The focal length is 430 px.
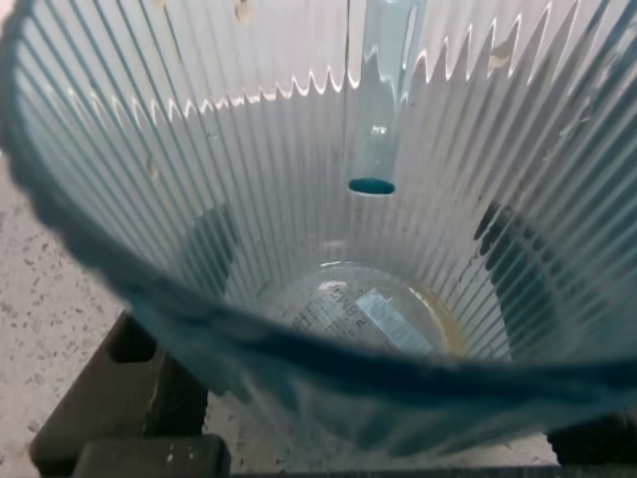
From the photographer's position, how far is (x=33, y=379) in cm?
15.5

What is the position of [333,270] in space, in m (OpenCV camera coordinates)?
(0.006, 0.012, 0.165)

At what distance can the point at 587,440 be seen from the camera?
70 mm

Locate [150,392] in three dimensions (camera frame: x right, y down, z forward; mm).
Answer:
(-27, 25, 69)

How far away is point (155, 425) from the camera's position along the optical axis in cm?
6.6

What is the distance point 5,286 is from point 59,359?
4.6 cm

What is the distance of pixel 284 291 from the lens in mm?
160

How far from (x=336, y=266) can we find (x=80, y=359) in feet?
0.33

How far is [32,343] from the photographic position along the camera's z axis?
163mm

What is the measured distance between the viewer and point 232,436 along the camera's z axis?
14.3 cm

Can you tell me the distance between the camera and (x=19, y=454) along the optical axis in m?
0.14

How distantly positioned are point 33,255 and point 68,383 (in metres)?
0.07

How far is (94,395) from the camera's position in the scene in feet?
0.22

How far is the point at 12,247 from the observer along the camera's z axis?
0.622ft

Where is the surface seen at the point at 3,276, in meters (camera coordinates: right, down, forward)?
(-0.134, 0.016, 0.181)
